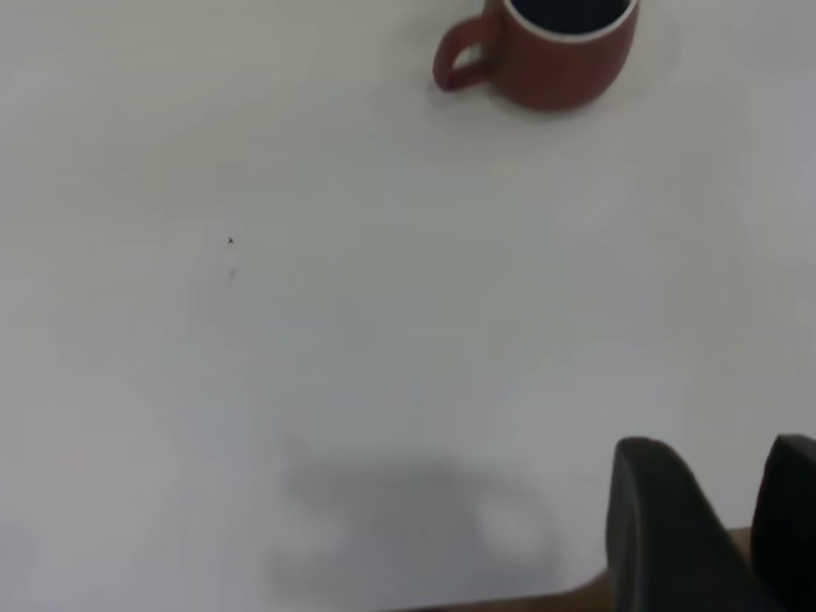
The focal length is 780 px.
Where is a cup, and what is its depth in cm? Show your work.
Pixel: (553, 54)
Endpoints: (436, 55), (626, 55)
Size in pixels = 626 - 436 = 190 px
Physical size ~ 11.4 cm
Depth = focal length * physical size / size in pixels = 780 * 11.4 / 190 = 46.8 cm
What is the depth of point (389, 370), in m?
0.485
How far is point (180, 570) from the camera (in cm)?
46.4
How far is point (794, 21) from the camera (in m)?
0.528
